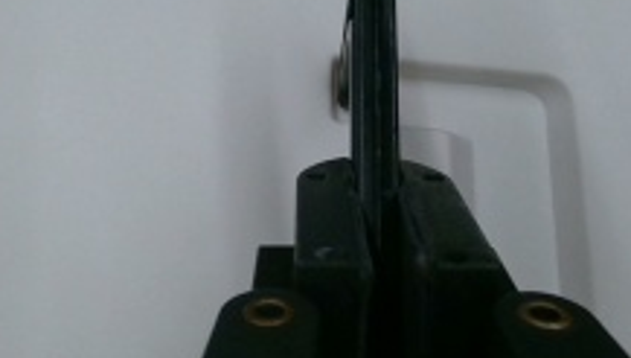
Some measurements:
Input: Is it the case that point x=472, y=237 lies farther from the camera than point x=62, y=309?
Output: no
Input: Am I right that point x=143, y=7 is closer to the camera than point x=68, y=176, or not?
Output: no
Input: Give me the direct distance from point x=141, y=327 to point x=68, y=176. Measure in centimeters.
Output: approximately 3.7 cm
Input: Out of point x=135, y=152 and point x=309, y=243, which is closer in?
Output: point x=309, y=243
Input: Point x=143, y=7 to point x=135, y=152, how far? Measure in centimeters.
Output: approximately 4.2 cm
